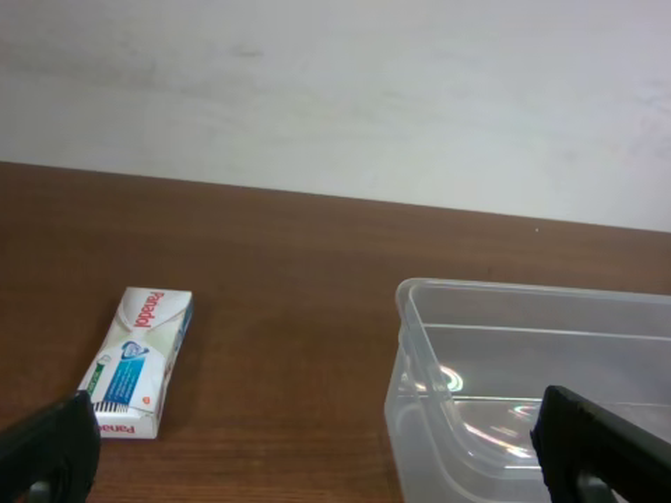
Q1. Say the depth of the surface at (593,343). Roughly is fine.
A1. 33cm

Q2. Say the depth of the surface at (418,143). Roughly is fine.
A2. 63cm

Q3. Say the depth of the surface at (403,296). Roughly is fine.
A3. 27cm

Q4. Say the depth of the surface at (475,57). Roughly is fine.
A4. 58cm

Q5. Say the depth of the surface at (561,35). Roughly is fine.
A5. 57cm

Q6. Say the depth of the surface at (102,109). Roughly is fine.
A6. 57cm

